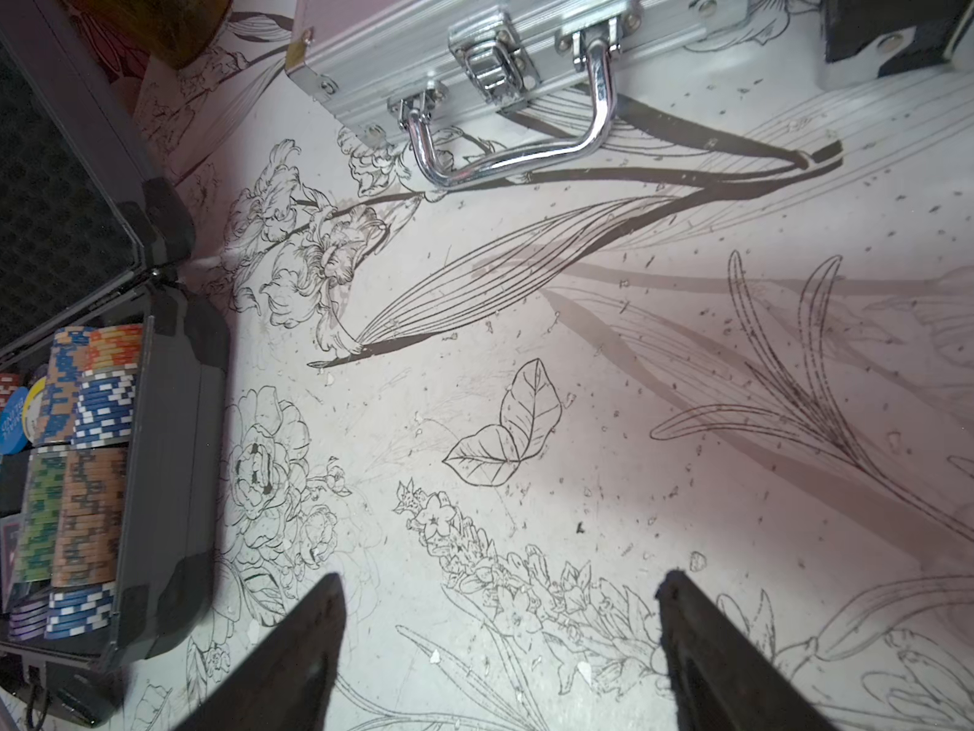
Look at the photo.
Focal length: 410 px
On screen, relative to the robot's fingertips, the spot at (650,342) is higher.
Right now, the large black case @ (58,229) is 0.39 m from the gripper tips.
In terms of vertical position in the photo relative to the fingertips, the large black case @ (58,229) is further up.
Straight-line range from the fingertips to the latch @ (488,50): 0.20 m.
